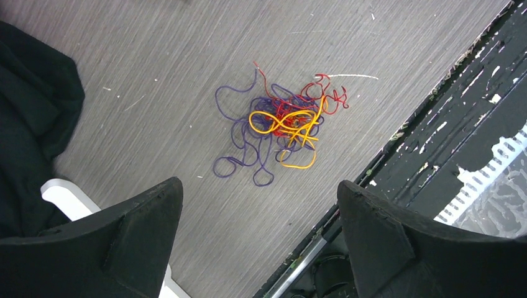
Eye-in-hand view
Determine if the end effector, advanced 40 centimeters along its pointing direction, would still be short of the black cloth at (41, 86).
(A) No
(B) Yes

(A)

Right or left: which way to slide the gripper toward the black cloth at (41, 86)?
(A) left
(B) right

(A)

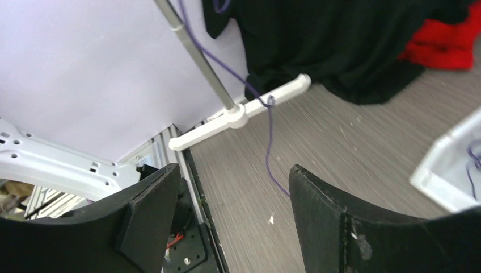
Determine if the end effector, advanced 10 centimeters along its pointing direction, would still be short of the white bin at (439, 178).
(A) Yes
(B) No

(B)

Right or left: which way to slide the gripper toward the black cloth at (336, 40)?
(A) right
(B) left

(A)

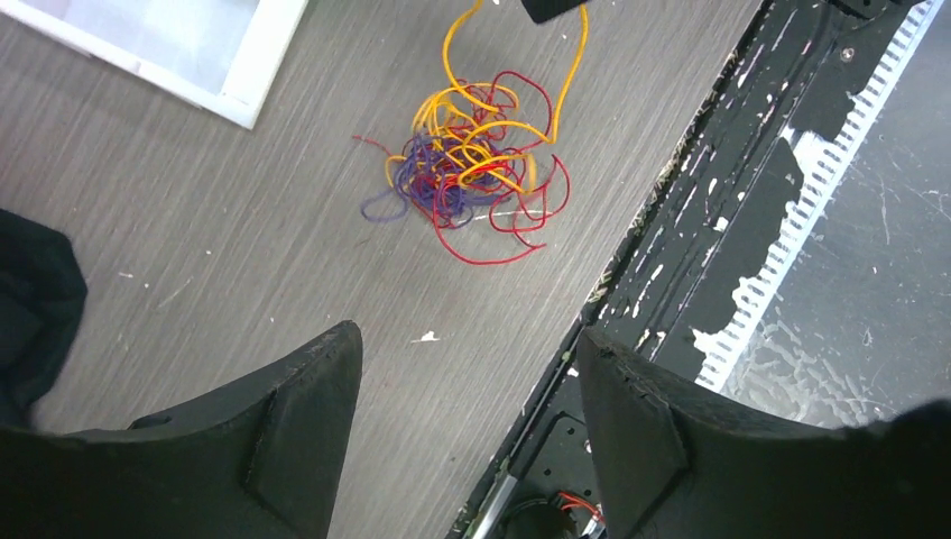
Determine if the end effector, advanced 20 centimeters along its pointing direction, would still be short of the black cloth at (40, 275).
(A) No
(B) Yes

(A)

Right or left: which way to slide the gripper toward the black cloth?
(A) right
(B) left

(B)

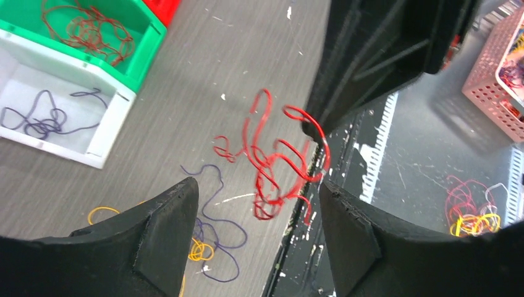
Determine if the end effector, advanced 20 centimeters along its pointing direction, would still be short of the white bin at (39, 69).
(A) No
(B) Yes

(B)

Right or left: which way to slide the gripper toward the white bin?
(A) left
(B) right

(A)

